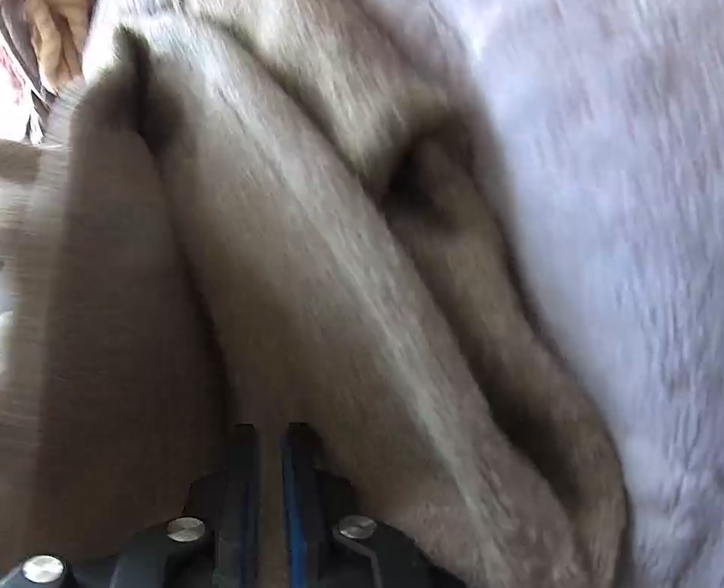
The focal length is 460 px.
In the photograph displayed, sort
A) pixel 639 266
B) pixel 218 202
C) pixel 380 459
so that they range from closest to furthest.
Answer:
pixel 639 266
pixel 380 459
pixel 218 202

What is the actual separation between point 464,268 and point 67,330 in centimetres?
8.2

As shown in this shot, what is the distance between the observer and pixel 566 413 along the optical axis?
7.0 centimetres

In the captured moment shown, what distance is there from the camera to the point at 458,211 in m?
0.09

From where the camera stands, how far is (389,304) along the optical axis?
80 mm

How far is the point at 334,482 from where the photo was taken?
8.6cm

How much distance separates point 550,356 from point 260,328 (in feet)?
0.21

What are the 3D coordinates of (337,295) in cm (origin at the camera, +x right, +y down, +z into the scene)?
(-0.5, 0.0, 8.9)

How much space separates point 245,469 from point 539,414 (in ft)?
0.19

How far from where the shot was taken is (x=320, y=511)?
0.252ft

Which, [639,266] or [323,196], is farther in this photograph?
[323,196]

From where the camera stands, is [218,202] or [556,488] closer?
[556,488]

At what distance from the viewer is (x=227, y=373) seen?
0.12 m

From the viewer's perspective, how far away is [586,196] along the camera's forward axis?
2.80 inches

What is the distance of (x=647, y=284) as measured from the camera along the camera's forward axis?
63 millimetres

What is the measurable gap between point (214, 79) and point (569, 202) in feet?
0.30

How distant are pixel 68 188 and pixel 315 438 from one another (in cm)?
8.3

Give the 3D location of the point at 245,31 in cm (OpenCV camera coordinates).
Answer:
(-2.9, -7.5, 11.4)

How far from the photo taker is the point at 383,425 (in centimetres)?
8.5

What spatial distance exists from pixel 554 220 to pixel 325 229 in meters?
0.04

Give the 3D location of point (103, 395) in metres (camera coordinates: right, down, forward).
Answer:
(-0.057, 0.023, 0.090)

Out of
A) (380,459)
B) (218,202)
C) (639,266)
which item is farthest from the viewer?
(218,202)
